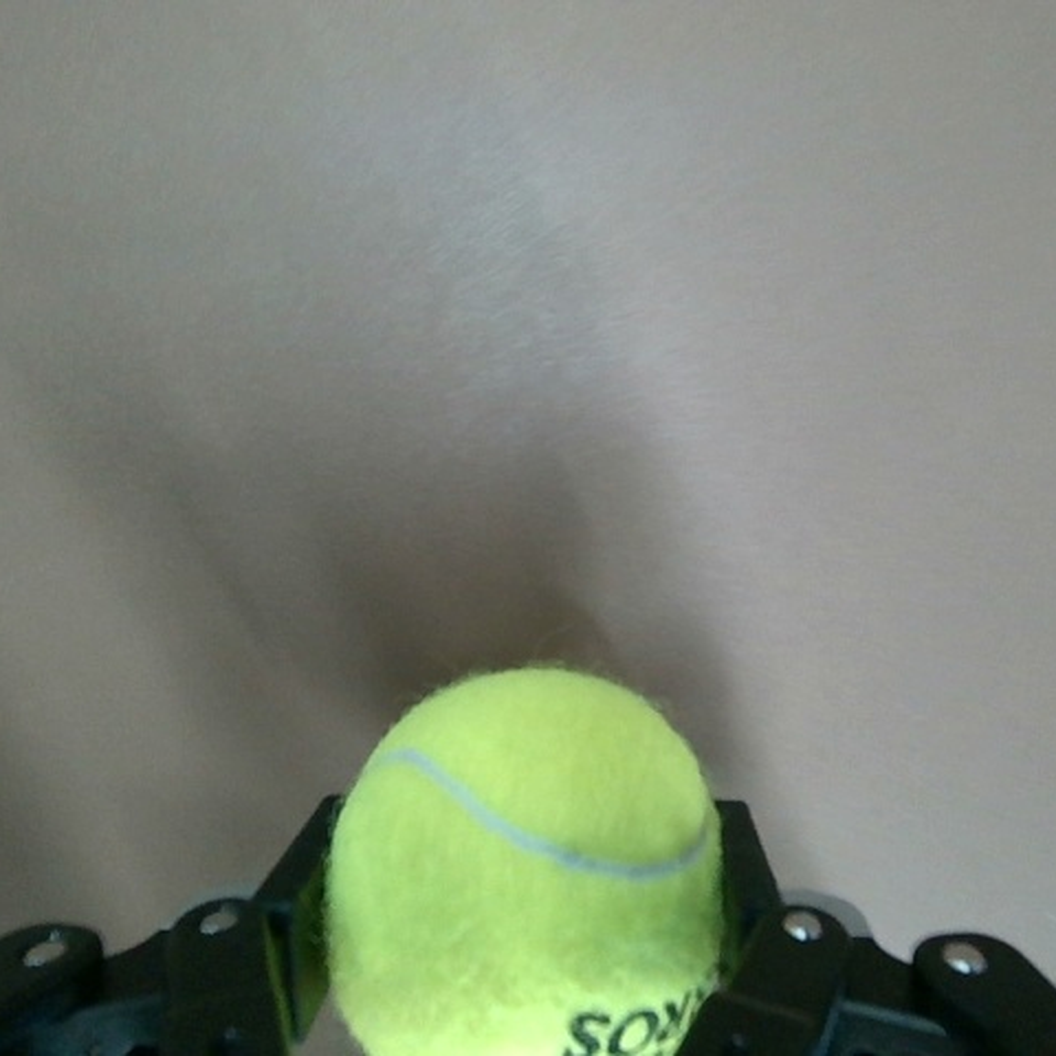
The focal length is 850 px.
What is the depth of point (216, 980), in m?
0.10
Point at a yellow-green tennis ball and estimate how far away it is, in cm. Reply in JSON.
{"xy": [526, 907], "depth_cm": 11.8}
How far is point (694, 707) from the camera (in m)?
0.19
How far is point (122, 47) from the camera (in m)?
0.16
